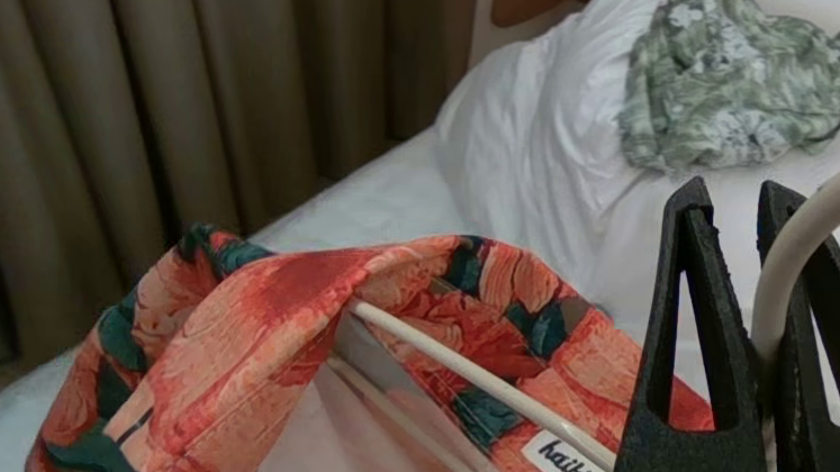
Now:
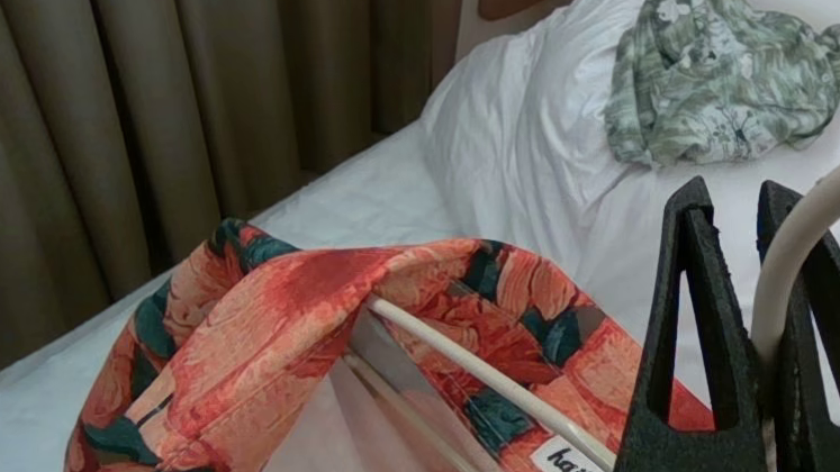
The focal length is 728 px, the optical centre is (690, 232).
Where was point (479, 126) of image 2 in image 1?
[493, 132]
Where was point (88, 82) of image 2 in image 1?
[109, 91]
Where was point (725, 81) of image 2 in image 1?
[738, 86]
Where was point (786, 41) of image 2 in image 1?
[798, 45]
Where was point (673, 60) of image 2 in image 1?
[685, 65]
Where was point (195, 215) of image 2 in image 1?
[213, 221]
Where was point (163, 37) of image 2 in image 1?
[182, 46]
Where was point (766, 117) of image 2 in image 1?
[779, 121]
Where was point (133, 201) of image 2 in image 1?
[153, 208]
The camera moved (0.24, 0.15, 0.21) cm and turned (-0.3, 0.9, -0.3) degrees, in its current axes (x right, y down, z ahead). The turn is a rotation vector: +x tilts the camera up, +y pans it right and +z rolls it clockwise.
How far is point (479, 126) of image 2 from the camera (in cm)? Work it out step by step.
Same point in image 1: (493, 132)
Lens distortion: small
Corrected for the turn = (493, 132) rotated by (0.3, -0.9, 0.3) degrees = (481, 127)
Shift in x = 481 - 479 = 2 px, too small to triangulate
Depth ~ 119.5 cm
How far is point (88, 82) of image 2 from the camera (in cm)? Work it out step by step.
Same point in image 1: (109, 91)
Lens distortion: too large to triangulate
Depth ~ 135.8 cm
